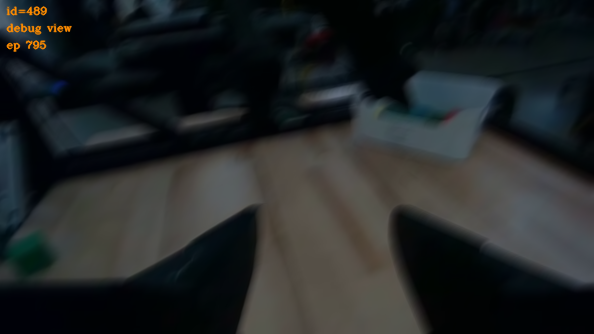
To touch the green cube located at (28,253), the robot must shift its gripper 302 mm left, 143 mm down and 171 mm forward.
